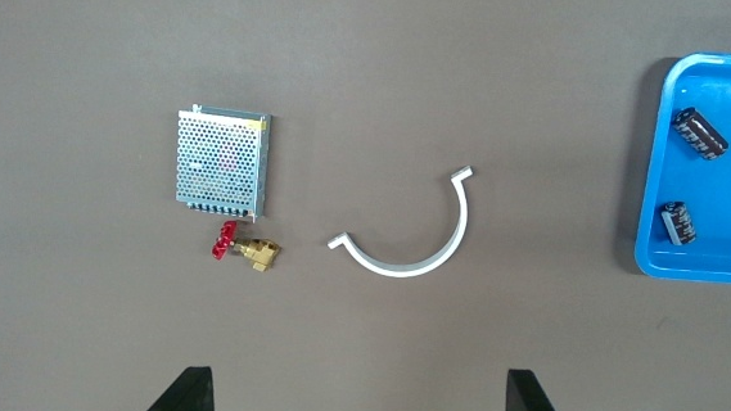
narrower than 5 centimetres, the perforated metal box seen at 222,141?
no

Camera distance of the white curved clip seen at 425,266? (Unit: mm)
621 millimetres

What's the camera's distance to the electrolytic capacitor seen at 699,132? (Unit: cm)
55.5 centimetres

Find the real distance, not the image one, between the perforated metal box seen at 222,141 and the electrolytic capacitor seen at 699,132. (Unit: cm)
54.5 centimetres

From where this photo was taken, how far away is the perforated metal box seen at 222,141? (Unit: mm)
585 millimetres

